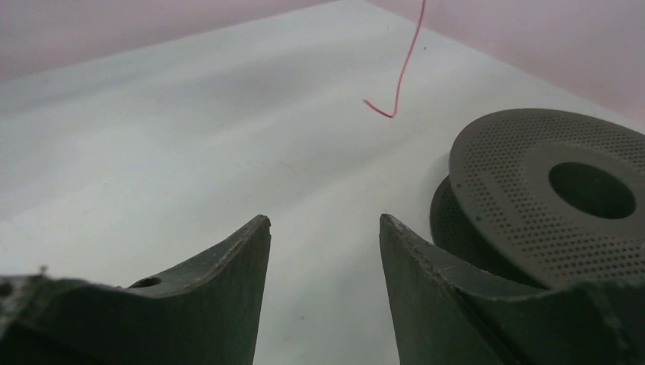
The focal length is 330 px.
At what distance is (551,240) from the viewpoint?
0.20 meters

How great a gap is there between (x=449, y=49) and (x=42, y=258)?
1.898 feet

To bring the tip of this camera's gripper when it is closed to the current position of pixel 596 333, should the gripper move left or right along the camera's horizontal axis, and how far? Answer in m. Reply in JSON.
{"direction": "right", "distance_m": 0.028}

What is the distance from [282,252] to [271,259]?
0.01m

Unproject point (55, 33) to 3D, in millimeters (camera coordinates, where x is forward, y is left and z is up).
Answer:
(502, 418, 233)

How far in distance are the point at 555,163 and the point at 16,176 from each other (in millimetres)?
486

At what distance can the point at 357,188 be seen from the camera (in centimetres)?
31.8

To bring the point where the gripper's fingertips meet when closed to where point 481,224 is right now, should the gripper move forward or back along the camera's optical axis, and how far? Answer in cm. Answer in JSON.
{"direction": "forward", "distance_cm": 6.0}

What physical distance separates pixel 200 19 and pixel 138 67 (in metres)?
0.20

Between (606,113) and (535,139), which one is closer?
(535,139)

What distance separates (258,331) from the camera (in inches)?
8.85

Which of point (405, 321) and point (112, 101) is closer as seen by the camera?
point (405, 321)

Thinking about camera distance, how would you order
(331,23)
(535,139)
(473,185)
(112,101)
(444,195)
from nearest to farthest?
(473,185), (535,139), (444,195), (112,101), (331,23)

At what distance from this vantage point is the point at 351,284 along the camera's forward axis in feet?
0.82

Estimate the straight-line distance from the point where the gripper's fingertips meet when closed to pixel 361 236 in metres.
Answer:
0.14

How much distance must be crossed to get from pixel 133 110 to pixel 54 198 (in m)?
0.14

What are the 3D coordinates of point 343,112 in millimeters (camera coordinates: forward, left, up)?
(402, -22, 87)

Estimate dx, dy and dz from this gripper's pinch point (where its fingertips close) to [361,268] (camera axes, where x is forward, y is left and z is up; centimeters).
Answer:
(11.0, -2.9, -5.0)

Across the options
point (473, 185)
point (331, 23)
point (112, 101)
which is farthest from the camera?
point (331, 23)

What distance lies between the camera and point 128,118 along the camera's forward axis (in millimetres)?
386

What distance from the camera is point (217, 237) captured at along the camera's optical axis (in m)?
0.28

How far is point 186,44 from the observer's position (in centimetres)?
52.5

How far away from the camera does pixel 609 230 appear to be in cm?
20.8

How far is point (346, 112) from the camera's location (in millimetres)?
402

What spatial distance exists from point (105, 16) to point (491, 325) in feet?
2.22

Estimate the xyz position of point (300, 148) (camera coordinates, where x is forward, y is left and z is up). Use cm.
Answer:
(35.6, 2.7, 3.8)

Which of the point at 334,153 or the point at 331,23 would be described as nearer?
the point at 334,153
